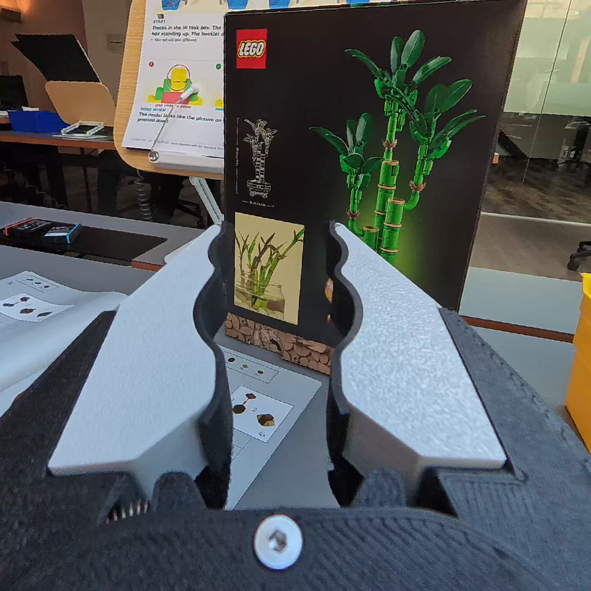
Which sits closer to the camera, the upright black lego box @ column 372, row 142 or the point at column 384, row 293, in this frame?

The point at column 384, row 293.

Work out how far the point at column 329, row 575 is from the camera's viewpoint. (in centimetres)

5.1 centimetres.

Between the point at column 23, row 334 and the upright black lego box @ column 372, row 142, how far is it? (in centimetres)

31.6 centimetres.

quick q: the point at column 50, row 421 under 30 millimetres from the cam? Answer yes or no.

No.

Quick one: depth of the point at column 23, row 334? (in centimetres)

33.7 centimetres.

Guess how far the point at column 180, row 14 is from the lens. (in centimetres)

43.2 centimetres.

